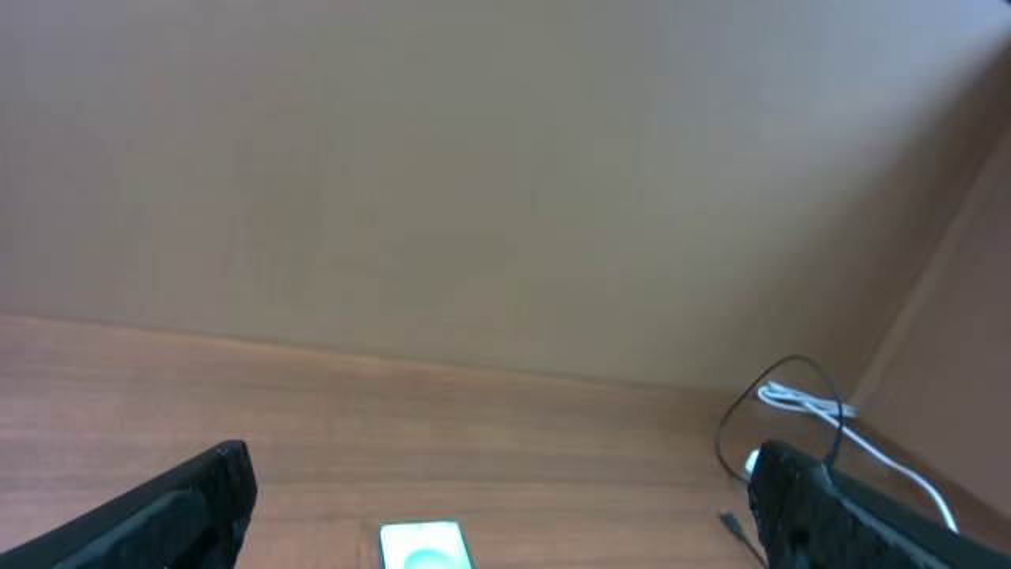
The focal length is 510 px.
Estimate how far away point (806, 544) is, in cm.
8.2
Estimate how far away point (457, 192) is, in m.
0.625
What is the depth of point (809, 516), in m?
0.079
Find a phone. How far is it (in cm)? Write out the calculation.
Position in the image: (405, 542)
Edges: (381, 545), (465, 545)
Span in the image = 465 - 381 = 84 px
Physical span ≈ 6.8 cm
Distance from the camera = focal length · physical span / span in the image = 510 · 6.8 / 84 = 41.3 cm
